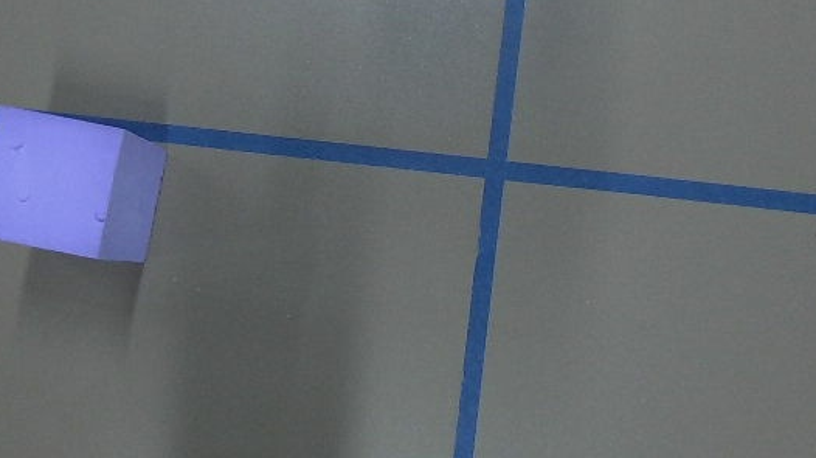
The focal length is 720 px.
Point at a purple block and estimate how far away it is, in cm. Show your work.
Pixel: (70, 187)
Edges: (56, 251), (82, 121)
Span in pixels = sqrt((82 - 56)^2 + (251 - 121)^2) = 133 px
Real span: about 6.0 cm
Distance from the camera = focal length * real span / span in pixels = 720 * 6.0 / 133 = 32.5 cm
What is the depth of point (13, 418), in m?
0.38
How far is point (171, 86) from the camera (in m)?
0.39
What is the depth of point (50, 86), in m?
0.39
